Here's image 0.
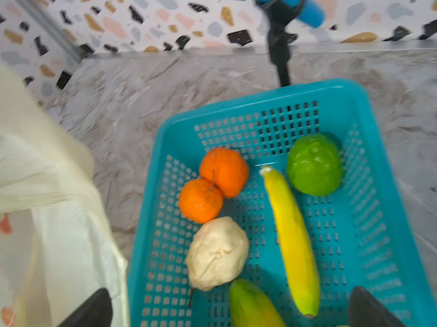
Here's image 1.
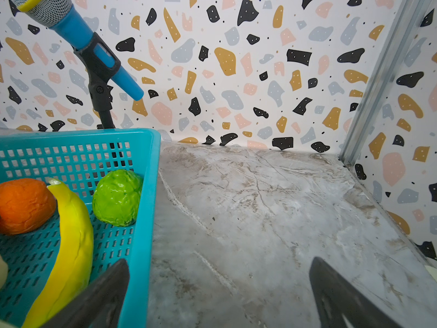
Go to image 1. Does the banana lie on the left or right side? left
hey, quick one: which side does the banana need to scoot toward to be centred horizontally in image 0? left
